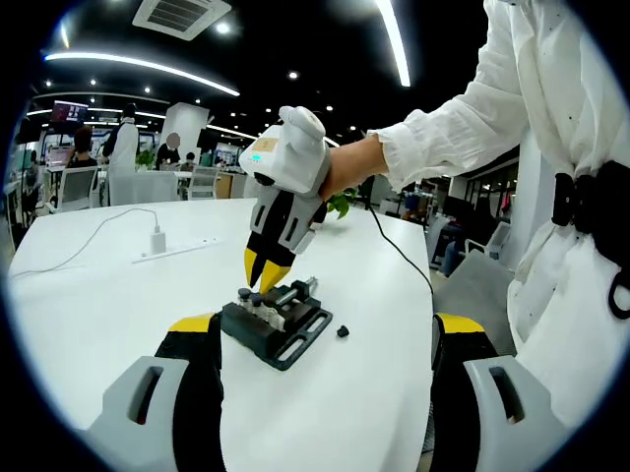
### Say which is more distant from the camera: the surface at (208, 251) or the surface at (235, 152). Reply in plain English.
The surface at (235, 152).

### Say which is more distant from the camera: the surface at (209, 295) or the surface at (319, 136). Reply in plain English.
The surface at (209, 295).

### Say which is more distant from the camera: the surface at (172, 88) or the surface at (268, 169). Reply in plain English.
The surface at (172, 88).

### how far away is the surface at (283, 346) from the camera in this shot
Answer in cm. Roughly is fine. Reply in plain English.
Approximately 24 centimeters.

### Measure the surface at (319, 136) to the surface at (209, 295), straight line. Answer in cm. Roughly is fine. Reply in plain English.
It comes to 31 centimeters.

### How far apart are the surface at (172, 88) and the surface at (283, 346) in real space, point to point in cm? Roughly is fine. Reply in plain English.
roughly 606 centimeters

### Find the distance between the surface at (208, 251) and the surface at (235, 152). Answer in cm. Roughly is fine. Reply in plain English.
I get 623 centimeters.

